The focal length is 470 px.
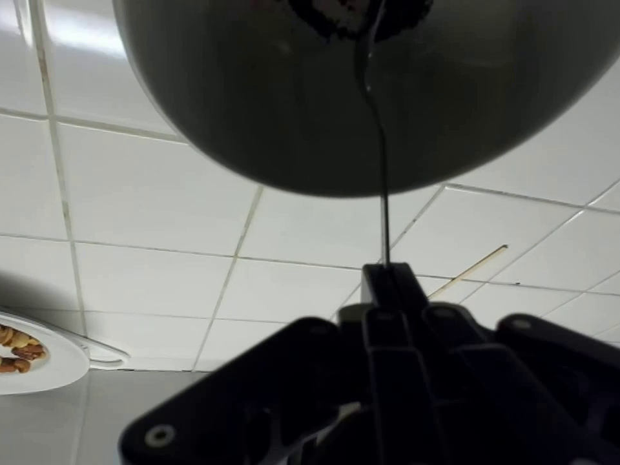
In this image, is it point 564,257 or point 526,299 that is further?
point 526,299

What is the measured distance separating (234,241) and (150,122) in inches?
4.59

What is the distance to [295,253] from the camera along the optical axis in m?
0.354

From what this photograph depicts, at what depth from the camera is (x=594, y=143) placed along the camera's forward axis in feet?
0.903

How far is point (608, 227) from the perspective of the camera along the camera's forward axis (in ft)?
1.157

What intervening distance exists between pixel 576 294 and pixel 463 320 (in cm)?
38.4

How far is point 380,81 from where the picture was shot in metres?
0.213

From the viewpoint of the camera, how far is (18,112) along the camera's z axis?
230 mm

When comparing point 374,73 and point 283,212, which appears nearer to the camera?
point 374,73

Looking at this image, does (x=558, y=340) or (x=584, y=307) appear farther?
(x=584, y=307)

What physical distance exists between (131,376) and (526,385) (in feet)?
1.740

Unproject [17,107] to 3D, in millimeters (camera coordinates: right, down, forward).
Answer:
(-141, -60, 228)

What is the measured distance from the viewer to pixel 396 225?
33.3 centimetres

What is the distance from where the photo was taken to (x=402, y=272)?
0.520ft

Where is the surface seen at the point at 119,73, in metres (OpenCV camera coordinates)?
(-0.087, -0.073, 0.215)

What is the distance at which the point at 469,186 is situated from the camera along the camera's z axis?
30.2 cm

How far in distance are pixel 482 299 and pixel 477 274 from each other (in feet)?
0.177
